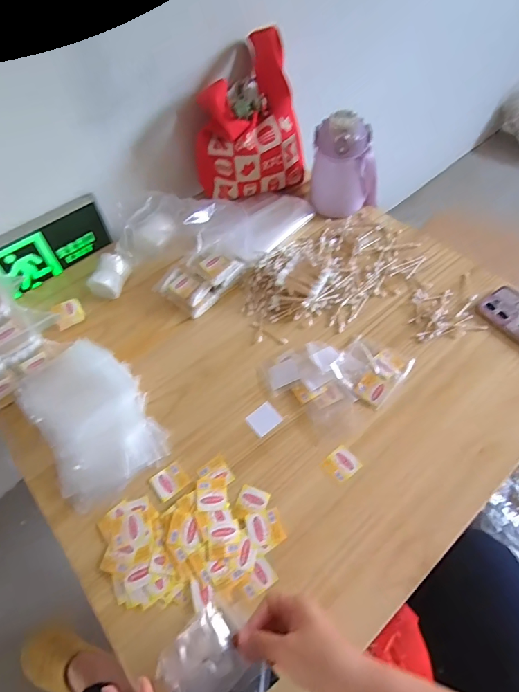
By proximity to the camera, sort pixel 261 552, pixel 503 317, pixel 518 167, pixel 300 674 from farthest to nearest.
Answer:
pixel 518 167 → pixel 503 317 → pixel 261 552 → pixel 300 674

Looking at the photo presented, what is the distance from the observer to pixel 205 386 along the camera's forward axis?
0.65 m

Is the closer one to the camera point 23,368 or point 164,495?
point 164,495

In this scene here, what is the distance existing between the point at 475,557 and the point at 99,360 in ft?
1.89

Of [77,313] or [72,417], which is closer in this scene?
[72,417]

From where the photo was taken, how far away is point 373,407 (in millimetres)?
594

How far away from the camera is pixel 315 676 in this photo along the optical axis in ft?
1.14

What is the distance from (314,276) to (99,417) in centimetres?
39.7

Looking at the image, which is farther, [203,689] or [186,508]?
[186,508]

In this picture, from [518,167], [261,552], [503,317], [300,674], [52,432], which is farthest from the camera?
[518,167]

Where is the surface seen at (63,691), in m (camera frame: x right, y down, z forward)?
(-0.366, 0.645, 0.782)

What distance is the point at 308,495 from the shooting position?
1.769 feet

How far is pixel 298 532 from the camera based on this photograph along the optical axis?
0.52 meters

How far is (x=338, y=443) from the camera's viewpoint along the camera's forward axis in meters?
0.57

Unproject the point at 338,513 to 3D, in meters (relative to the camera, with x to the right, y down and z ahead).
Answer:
(0.099, 0.210, 0.528)

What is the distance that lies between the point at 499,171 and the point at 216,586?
6.132 feet

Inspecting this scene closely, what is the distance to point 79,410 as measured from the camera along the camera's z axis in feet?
1.91

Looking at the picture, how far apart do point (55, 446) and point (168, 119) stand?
0.63 meters

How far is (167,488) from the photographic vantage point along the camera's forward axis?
556 millimetres

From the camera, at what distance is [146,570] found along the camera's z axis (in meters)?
0.50

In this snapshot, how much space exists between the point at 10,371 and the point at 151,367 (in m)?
0.20

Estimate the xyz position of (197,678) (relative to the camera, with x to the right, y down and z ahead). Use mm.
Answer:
(-55, 296, 374)

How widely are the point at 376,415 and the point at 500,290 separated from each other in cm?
31.2
